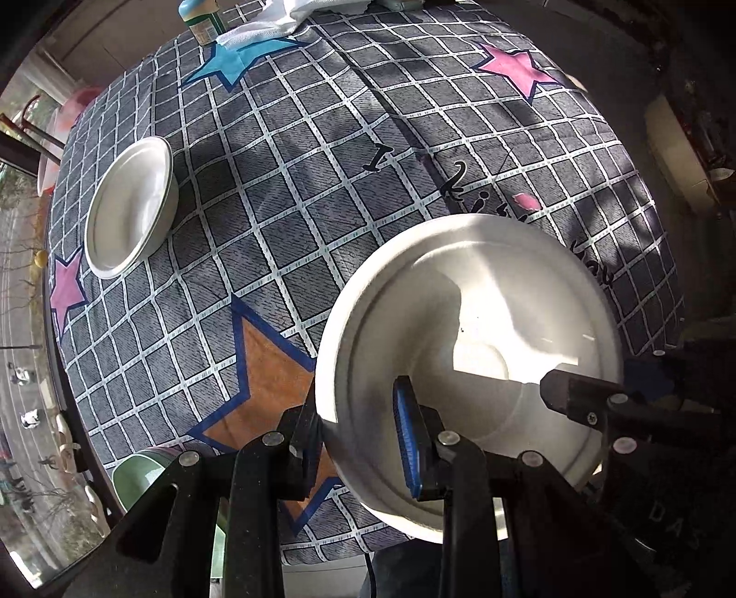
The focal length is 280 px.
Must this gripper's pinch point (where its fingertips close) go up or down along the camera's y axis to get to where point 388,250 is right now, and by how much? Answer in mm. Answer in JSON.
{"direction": "up", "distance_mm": 58}

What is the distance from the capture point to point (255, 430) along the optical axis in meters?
0.192

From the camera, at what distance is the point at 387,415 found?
12.6 cm

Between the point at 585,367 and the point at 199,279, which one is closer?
the point at 585,367

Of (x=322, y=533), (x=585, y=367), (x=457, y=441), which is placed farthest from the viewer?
(x=322, y=533)

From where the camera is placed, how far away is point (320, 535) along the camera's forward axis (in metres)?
0.183

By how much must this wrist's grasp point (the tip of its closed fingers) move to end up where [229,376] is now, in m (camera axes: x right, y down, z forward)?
(-0.100, 0.014, 0.064)

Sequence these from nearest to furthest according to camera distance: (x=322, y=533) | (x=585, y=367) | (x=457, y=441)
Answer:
(x=457, y=441)
(x=585, y=367)
(x=322, y=533)

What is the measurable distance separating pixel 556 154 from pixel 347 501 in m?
0.364

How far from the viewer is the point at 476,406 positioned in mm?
129

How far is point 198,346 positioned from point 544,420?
24.1 centimetres

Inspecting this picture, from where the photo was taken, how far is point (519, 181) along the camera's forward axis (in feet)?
0.645

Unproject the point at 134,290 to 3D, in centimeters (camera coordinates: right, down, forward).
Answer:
(-21.5, -2.1, 20.5)

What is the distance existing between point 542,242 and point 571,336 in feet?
0.154

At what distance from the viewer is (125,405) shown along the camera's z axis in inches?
7.79

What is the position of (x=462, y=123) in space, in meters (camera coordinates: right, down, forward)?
(0.089, -0.167, 0.200)

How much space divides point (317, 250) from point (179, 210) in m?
0.139

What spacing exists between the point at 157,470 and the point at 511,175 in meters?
0.404

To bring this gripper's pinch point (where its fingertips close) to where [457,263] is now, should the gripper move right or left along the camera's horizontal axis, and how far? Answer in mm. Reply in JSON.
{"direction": "right", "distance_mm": 41}

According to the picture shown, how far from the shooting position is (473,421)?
0.427ft

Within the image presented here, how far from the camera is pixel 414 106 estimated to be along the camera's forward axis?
0.666 feet

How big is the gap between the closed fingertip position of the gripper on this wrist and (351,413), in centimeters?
2.6

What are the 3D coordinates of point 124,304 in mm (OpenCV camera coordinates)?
(-228, -7, 203)

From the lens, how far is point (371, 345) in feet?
0.381

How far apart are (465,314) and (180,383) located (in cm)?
22.1

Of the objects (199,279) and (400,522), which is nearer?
(400,522)

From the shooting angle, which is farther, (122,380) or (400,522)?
(122,380)
